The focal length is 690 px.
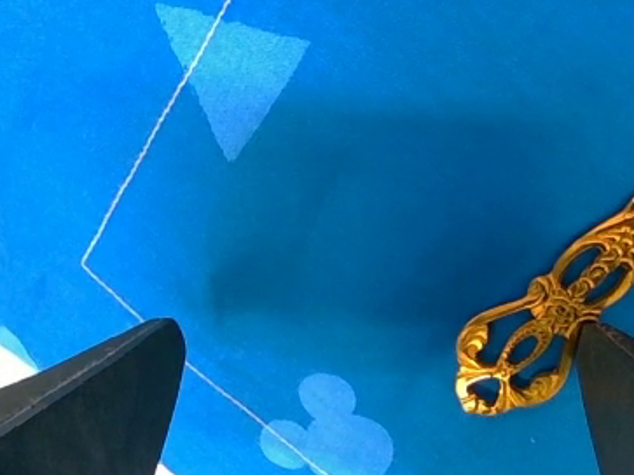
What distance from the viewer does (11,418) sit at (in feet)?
0.311

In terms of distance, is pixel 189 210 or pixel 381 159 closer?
pixel 381 159

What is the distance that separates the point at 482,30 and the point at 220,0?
0.053 m

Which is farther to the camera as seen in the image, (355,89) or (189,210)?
(189,210)

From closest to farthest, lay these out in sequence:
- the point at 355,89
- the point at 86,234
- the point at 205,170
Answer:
the point at 355,89 → the point at 205,170 → the point at 86,234

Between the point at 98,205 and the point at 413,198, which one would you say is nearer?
the point at 413,198

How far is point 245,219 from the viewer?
0.159 metres

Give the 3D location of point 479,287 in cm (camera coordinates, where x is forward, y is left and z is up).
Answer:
(14.4, -3.5, -1.1)

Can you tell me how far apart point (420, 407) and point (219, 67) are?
0.090 m

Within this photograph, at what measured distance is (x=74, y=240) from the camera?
0.180 meters

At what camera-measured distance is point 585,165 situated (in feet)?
0.414

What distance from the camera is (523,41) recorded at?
4.80 inches

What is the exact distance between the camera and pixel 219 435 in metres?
0.191

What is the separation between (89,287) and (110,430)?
7.2 cm

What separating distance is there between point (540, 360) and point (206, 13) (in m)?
0.102

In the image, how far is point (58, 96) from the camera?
6.48 inches

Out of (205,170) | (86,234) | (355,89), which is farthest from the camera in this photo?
(86,234)

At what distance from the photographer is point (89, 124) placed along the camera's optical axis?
0.538ft

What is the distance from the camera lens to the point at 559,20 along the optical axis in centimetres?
11.8

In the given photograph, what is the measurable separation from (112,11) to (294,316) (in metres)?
0.078

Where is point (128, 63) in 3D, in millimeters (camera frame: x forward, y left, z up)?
(154, 40, 37)

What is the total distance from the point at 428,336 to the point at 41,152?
0.335ft

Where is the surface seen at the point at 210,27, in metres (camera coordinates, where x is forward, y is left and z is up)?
(0.144, 0.021, 0.043)
